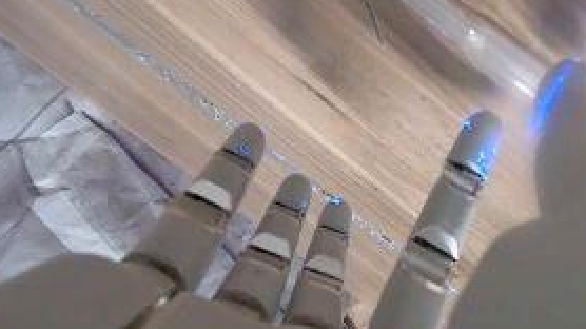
d_depth(the spot at pixel (287, 159), the spot at pixel (180, 41)) (mm):
51
which nearer the spot at pixel (424, 9) vs the spot at pixel (20, 218):
spot at pixel (424, 9)
the spot at pixel (302, 117) depth value (mm):
280
foreground pick, the spot at pixel (144, 203) vs the spot at pixel (350, 55):
spot at pixel (350, 55)
the spot at pixel (350, 55) to the spot at pixel (287, 159) straight line (mm):
155
